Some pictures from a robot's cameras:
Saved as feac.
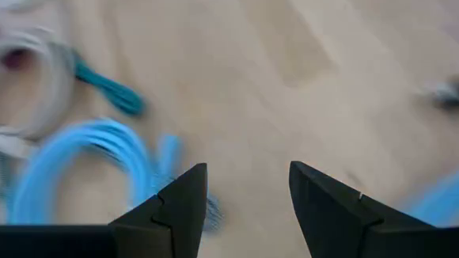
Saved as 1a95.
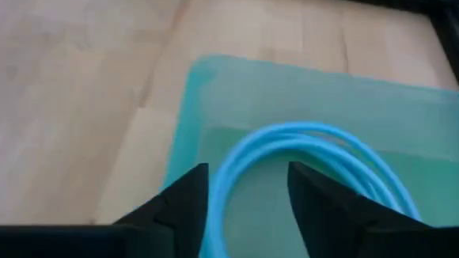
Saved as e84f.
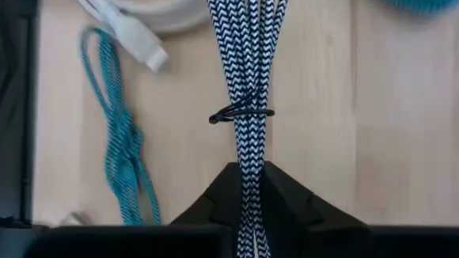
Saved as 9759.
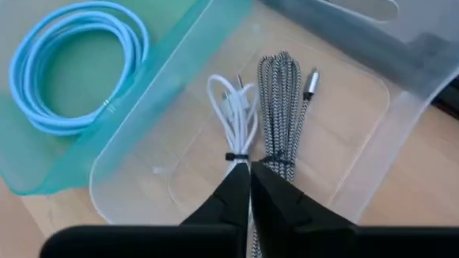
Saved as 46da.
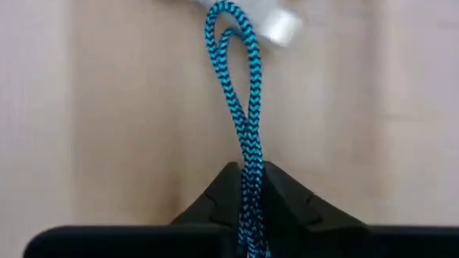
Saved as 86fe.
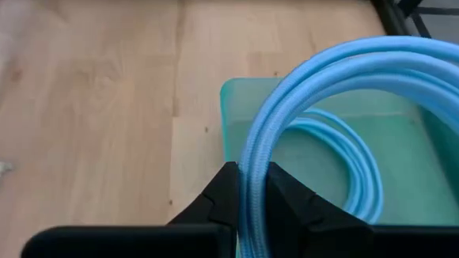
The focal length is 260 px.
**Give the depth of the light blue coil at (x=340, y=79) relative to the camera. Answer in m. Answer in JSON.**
{"value_m": 0.107}

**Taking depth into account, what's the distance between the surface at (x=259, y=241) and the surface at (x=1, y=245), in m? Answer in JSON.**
{"value_m": 0.247}

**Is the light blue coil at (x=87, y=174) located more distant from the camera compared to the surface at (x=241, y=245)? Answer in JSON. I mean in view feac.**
{"value": true}

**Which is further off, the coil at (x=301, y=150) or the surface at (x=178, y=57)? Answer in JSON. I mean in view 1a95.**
{"value": "surface at (x=178, y=57)"}

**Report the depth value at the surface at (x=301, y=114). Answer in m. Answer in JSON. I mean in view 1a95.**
{"value_m": 0.218}

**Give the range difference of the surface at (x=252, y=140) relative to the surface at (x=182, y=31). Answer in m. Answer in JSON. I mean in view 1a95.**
{"value_m": -0.084}

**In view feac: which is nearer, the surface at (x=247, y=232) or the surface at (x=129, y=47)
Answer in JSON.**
{"value": "surface at (x=247, y=232)"}

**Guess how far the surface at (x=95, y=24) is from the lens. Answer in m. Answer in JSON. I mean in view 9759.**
{"value_m": 0.257}

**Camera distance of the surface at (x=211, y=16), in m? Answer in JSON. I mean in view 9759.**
{"value_m": 0.250}

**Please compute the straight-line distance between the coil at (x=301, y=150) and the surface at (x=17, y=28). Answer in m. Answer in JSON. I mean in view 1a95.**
{"value_m": 0.282}

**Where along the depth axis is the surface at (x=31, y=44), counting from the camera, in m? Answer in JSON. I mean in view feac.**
{"value_m": 0.320}

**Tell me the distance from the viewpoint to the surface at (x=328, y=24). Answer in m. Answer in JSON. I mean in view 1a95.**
{"value_m": 0.292}

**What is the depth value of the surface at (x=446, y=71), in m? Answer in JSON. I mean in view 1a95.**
{"value_m": 0.268}

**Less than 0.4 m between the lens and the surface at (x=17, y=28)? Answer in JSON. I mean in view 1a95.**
{"value": true}

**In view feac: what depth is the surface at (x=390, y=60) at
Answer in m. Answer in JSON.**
{"value_m": 0.224}

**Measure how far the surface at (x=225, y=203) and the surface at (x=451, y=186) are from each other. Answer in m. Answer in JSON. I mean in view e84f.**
{"value_m": 0.137}

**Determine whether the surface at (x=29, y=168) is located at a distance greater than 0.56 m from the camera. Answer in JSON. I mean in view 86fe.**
{"value": false}

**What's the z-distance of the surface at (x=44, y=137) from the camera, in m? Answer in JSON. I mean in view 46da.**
{"value_m": 0.106}

